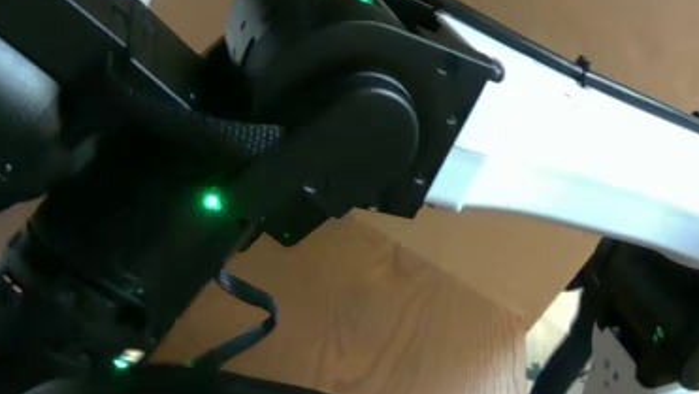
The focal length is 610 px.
[request] the depth at the spot at (641, 300) (mm)? Just the number.
[reply] 320
[request] Camera-to-spot at (358, 23) range (mm)? Just the number.
[reply] 173
[request] delta depth the spot at (360, 310) vs the spot at (564, 174) (mm)? Just the number.
[reply] 620
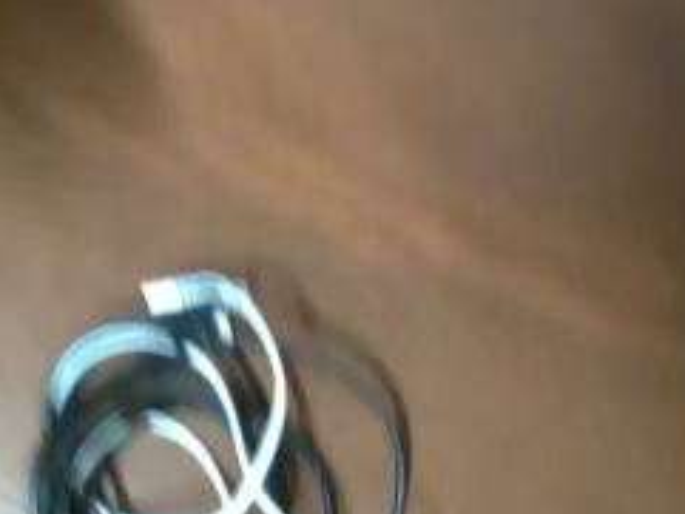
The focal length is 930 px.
[request] the depth at the spot at (598, 421) (mm)? Just the number.
[reply] 413
[request] Camera-to-spot at (359, 72) range (mm)? Just the number.
[reply] 423
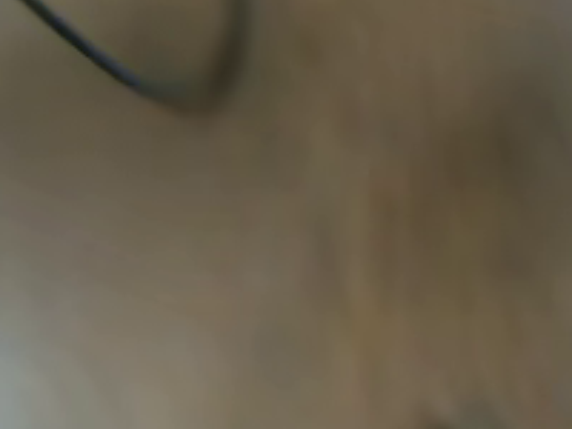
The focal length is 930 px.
[request] the depth at the spot at (18, 293) (mm)? Just the number.
[reply] 313
[request] Camera-to-spot at (559, 150) range (mm)? Just the number.
[reply] 384
